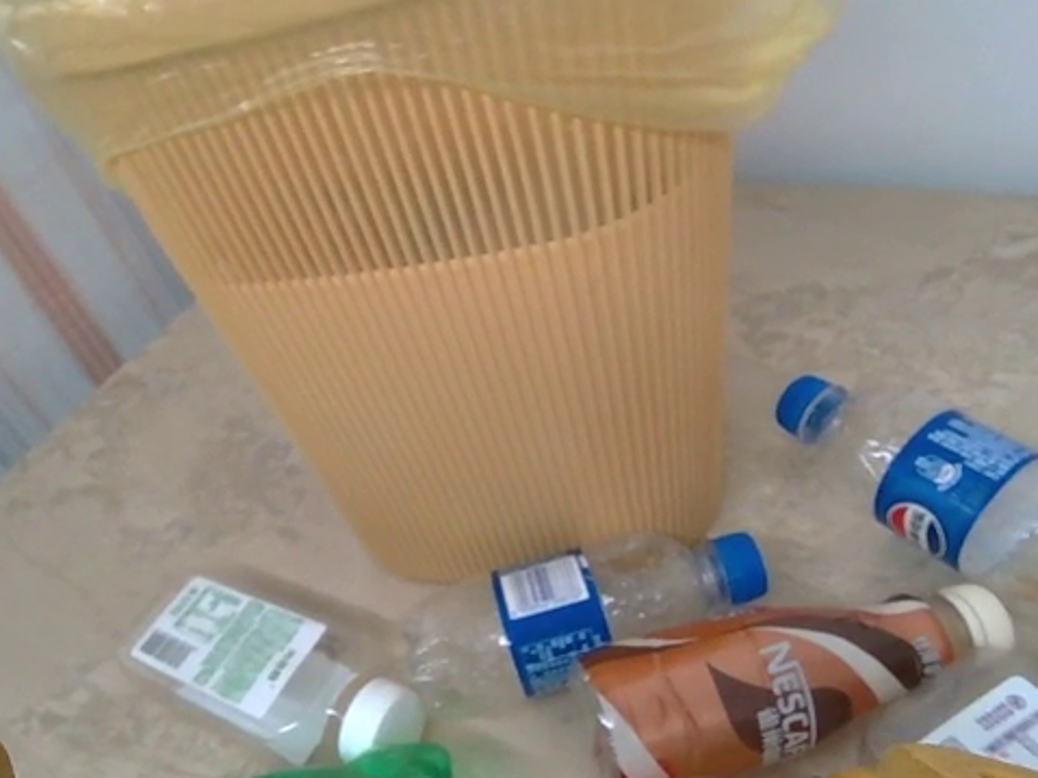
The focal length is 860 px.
How wide is the blue label @ <956, 460>, for grasping purposes? Answer in cm.
3.9 cm.
Can you tell me which is farther away, the blue label @ <956, 460> or the bin?
The blue label.
